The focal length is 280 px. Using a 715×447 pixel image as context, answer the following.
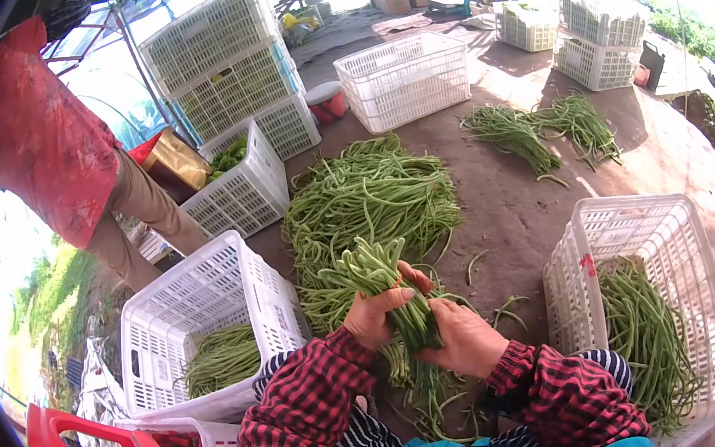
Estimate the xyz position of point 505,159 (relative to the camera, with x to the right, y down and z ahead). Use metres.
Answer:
(0.595, -0.257, 1.011)

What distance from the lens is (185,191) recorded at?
1216 millimetres

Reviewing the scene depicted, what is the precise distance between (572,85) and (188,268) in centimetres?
205.0

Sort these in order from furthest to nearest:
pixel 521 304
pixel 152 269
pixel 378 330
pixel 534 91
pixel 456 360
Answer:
1. pixel 534 91
2. pixel 152 269
3. pixel 521 304
4. pixel 378 330
5. pixel 456 360

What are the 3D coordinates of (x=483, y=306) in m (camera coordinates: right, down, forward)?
(0.355, 0.243, 0.726)

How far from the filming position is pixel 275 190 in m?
1.12

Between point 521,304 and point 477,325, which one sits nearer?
point 477,325

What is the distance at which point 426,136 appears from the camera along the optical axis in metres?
1.21

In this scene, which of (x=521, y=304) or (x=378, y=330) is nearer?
(x=378, y=330)

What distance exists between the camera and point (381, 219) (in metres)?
0.80

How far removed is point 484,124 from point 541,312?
0.84 meters

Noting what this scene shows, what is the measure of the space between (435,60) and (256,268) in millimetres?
1141

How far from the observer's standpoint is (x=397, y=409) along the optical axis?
2.057 ft

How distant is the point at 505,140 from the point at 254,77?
3.768 ft

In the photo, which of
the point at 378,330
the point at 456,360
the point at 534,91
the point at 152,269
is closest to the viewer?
the point at 456,360

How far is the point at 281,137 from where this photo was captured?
1271 millimetres

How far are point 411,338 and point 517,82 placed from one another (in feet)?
5.22

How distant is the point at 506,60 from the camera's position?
149.6 centimetres

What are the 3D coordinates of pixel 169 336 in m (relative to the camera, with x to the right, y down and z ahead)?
(-0.753, 0.447, 0.873)

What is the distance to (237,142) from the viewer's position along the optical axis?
3.721 feet

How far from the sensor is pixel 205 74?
3.362 ft

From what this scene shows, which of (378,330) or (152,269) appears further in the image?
(152,269)

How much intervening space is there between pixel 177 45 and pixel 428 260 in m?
1.39
